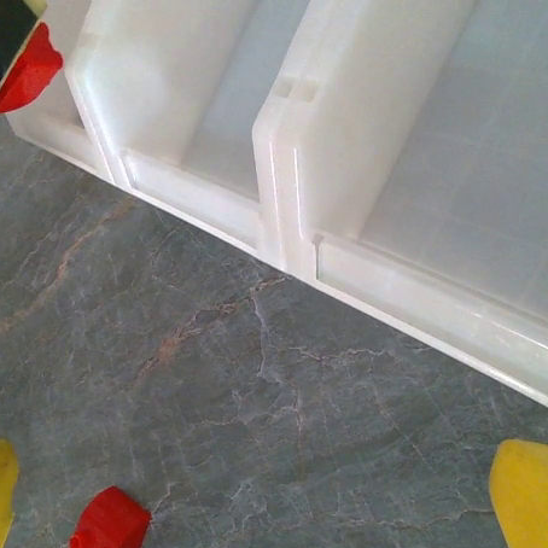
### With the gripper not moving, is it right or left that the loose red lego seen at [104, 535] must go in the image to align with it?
right

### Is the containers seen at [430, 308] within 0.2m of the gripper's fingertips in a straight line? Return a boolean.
true

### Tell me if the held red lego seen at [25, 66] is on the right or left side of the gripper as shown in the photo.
left

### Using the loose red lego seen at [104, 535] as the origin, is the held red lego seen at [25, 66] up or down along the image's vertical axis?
up

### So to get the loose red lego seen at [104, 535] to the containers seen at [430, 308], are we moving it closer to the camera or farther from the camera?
closer

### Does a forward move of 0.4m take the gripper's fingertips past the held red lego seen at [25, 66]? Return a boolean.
true

